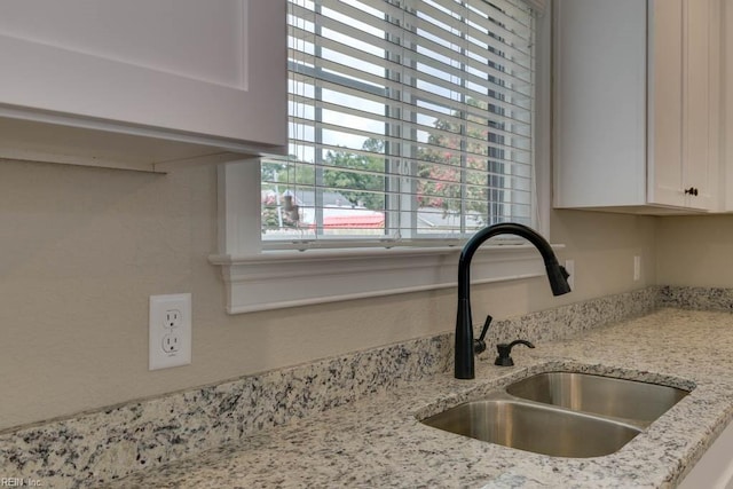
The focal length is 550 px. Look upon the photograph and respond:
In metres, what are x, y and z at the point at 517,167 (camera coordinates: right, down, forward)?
(0.49, -0.25, 1.80)

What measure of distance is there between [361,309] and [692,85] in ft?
5.24

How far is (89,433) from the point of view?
2.49ft

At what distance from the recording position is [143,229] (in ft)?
2.76

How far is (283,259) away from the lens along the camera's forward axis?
39.8 inches

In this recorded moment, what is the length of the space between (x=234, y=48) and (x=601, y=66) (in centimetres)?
153

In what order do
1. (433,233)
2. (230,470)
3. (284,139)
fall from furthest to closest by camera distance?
(433,233) > (230,470) > (284,139)

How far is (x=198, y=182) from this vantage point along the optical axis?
92cm

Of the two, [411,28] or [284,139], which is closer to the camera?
[284,139]

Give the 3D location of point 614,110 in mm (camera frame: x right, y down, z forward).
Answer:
(795, -430, 1755)

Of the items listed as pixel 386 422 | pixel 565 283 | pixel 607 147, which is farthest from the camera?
pixel 607 147

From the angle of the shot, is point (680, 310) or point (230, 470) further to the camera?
point (680, 310)

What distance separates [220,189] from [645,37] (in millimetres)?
1460

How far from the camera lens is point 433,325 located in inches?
54.5

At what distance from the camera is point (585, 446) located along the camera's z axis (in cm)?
116

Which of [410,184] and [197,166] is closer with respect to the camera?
[197,166]

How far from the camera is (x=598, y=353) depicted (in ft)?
5.25

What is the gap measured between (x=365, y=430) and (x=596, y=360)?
2.71 feet

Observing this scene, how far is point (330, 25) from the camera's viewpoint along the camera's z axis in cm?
114

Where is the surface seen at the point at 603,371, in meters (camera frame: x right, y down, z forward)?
(0.63, 0.34, 1.45)

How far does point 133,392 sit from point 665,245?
8.77 ft

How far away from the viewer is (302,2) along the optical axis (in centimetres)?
110

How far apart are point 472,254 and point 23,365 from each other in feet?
2.98
